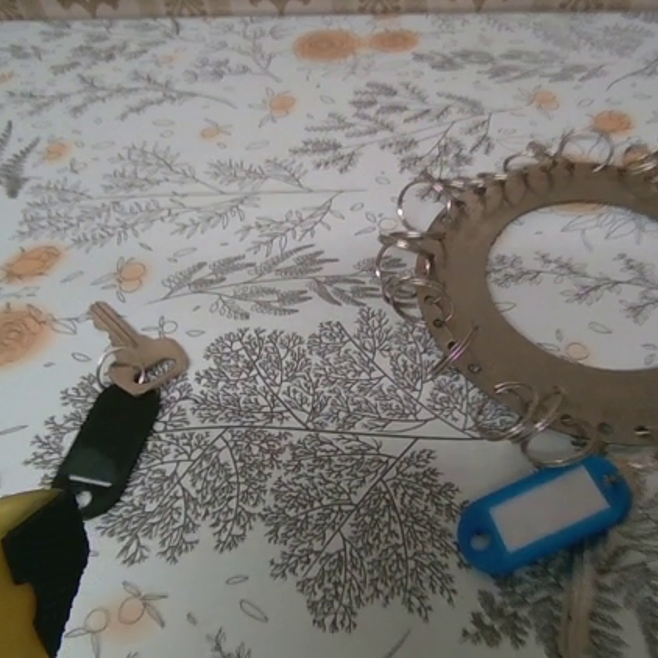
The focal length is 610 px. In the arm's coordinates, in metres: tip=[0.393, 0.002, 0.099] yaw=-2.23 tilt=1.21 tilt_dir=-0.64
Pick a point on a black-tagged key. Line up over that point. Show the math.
Black-tagged key: pixel (136, 354)
Where the gripper would land: (395, 652)
Error right in the picture ≈ -0.090 m
Error up in the picture ≈ 0.096 m
Picture right, in the arm's axes = (cos(yaw), sin(yaw)) = (cos(-2.23), sin(-2.23)) = (-0.612, -0.790)
Picture up, in the arm's axes = (-sin(yaw), cos(yaw)) = (0.790, -0.612)
Move = error right · picture right + error up · picture up = -0.090 · (-0.612, -0.790) + 0.096 · (0.790, -0.612) = (0.131, 0.012) m
Target = tip + move = (0.393, 0.002) + (0.131, 0.012) = (0.524, 0.014) m
Length of the move = √(0.131² + 0.012²) = 0.132 m
Lined up before the move (within 0.02 m)? 0.132 ≥ 0.02, so no
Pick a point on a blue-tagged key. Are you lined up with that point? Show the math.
Blue-tagged key: pixel (544, 510)
Where the gripper would land: (395, 652)
Error right in the picture ≈ 0.043 m
Error up in the picture ≈ 0.032 m
Picture right, in the arm's axes = (cos(yaw), sin(yaw)) = (cos(-2.23), sin(-2.23)) = (-0.612, -0.790)
Picture up, in the arm's axes = (-sin(yaw), cos(yaw)) = (0.790, -0.612)
Move = error right · picture right + error up · picture up = 0.043 · (-0.612, -0.790) + 0.032 · (0.790, -0.612) = (-0.001, -0.054) m
Target = tip + move = (0.393, 0.002) + (-0.001, -0.054) = (0.392, -0.052) m
Length of the move = √((-0.001)² + (-0.054)²) = 0.054 m
Lined up (within 0.02 m)? 0.054 ≥ 0.02, so no
